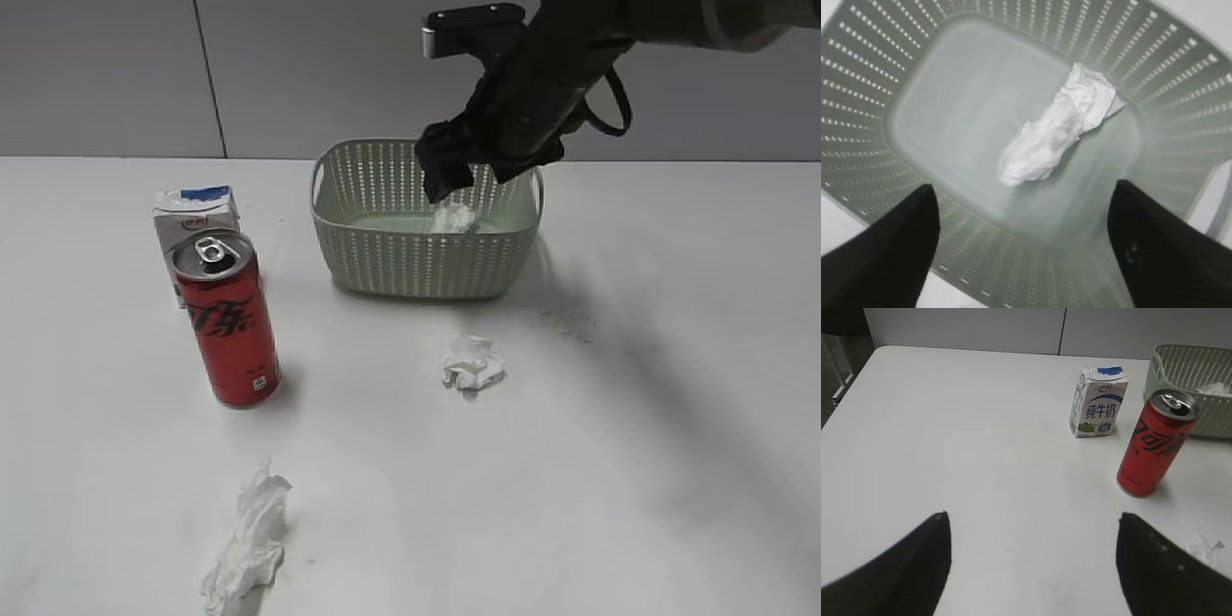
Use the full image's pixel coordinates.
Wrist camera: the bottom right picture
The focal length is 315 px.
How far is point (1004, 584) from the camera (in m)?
0.334
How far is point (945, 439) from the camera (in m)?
0.478
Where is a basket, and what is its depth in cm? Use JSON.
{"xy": [1194, 385], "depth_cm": 62.4}
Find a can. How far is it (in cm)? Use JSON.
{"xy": [1154, 446], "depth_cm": 36.3}
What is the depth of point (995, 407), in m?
0.542
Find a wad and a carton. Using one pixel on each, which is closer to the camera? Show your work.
Wad: pixel (1206, 544), depth ~ 34.3 cm
Carton: pixel (1099, 402), depth ~ 45.6 cm
Compare the depths: 34.3 < 45.6
Closer to the camera: wad
